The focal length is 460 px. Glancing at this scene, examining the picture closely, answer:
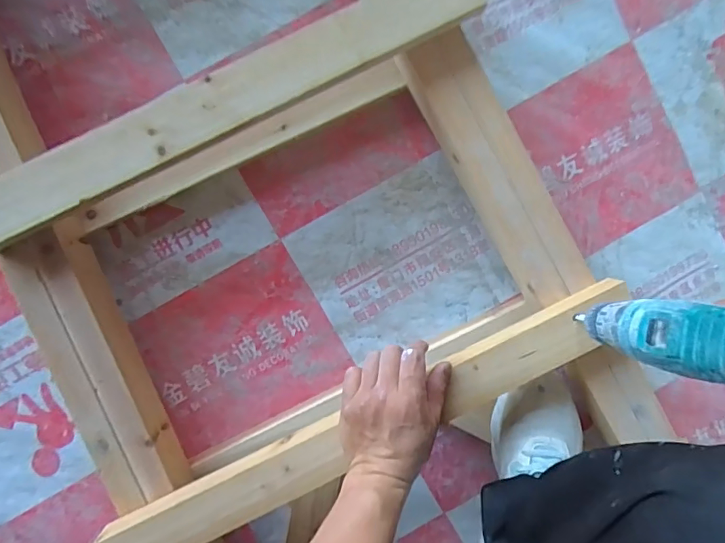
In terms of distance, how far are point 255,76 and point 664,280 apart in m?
0.548

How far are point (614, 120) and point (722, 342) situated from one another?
38.5 cm

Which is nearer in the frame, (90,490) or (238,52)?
(238,52)

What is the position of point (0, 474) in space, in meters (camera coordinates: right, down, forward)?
(-0.428, 0.241, 0.563)

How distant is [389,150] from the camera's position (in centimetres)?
55.7

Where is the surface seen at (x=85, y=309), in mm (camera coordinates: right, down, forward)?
(-279, 38, 474)

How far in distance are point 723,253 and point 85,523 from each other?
34.47 inches

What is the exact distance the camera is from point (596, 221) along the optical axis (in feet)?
1.881

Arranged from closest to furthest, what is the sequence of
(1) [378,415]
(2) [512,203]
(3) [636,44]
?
1. (1) [378,415]
2. (2) [512,203]
3. (3) [636,44]

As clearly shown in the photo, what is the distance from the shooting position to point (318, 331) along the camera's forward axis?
0.571 meters

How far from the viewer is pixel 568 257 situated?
49.5cm

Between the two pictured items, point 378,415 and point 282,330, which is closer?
point 378,415

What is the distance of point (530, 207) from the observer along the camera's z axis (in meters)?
0.485

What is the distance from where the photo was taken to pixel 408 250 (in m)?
0.566

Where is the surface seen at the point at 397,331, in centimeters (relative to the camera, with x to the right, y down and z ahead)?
(4.4, 7.5, 57.5)

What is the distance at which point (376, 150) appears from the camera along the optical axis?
0.557 meters

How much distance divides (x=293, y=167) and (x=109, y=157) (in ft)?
0.640

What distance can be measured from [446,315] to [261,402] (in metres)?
0.254

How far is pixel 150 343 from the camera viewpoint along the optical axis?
56.4 cm

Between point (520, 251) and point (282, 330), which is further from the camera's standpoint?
point (282, 330)

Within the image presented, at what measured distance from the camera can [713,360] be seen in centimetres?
26.9

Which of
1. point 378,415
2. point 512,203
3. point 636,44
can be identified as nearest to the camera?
point 378,415

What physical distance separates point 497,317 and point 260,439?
0.317 meters
